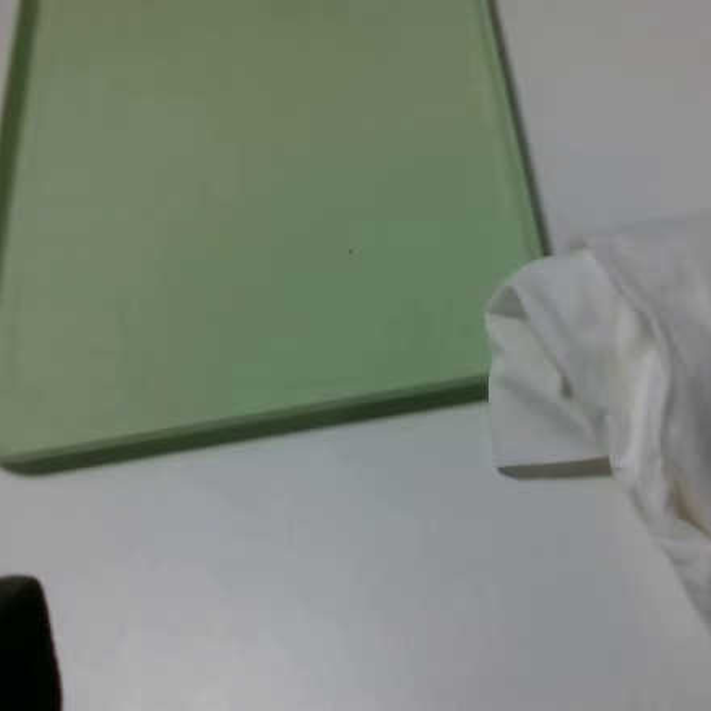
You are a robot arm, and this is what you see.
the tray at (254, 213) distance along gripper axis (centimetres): 30.2
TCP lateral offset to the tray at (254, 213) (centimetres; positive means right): -7.1
